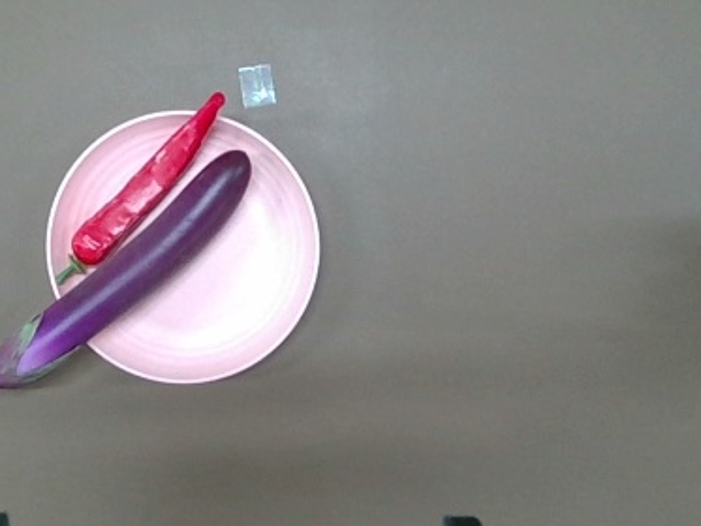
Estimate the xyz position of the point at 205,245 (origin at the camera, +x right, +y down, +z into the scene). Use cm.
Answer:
(-10.5, -1.3, 51.8)

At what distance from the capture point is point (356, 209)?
55.2cm

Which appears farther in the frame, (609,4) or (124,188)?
(609,4)

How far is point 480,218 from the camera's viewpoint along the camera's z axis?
56.2cm

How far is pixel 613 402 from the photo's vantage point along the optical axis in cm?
58.1

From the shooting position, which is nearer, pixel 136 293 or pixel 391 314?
pixel 136 293

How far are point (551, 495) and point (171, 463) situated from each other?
294 millimetres

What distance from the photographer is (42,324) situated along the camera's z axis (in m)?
0.474

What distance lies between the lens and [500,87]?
0.558 metres

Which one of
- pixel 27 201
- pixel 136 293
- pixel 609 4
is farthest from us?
pixel 609 4

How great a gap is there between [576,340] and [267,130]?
0.283 meters

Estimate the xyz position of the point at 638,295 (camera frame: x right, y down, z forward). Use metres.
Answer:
(0.217, 0.025, 0.577)

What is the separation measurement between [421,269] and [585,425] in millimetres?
175

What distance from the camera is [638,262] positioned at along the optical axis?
0.576 m

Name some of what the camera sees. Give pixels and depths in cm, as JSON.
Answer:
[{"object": "pink plate", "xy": [241, 295], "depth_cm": 53.9}, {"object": "eggplant", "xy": [138, 267], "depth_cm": 48.4}]

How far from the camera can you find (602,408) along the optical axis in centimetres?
58.0

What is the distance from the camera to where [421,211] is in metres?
0.557

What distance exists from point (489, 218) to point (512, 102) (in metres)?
0.089
